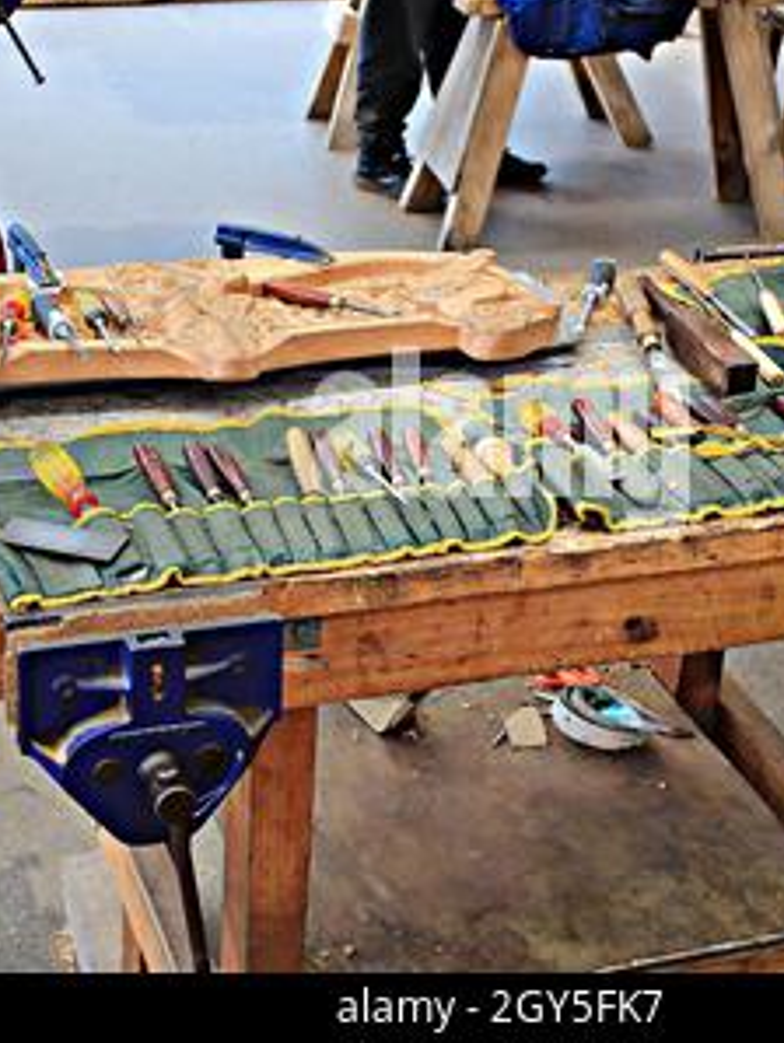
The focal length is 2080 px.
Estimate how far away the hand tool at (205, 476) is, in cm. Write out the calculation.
Edge pixels: (188, 440), (216, 503)
True span parallel to the image plane ≈ 7.2 cm
Apparent span = √((216 − 188)² + (503 − 440)²) = 69 px
Depth = focal length × true span ÷ apparent span = 2080 × 7.2 ÷ 69 = 217.0 cm
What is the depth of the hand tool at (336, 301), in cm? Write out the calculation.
Edge pixels: (257, 286), (396, 315)
True span parallel to the image plane ≈ 17.3 cm
Apparent span = √((396 − 257)² + (315 − 286)²) = 142 px
Depth = focal length × true span ÷ apparent span = 2080 × 17.3 ÷ 142 = 253.4 cm
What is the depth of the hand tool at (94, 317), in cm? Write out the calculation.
Edge pixels: (87, 293), (109, 351)
True span parallel to the image plane ≈ 7.2 cm
Apparent span = √((109 − 87)² + (351 − 293)²) = 62 px
Depth = focal length × true span ÷ apparent span = 2080 × 7.2 ÷ 62 = 241.5 cm
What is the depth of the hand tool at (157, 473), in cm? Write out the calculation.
Edge pixels: (138, 444), (178, 509)
True span parallel to the image plane ≈ 7.9 cm
Apparent span = √((178 − 138)² + (509 − 444)²) = 76 px
Depth = focal length × true span ÷ apparent span = 2080 × 7.9 ÷ 76 = 216.2 cm
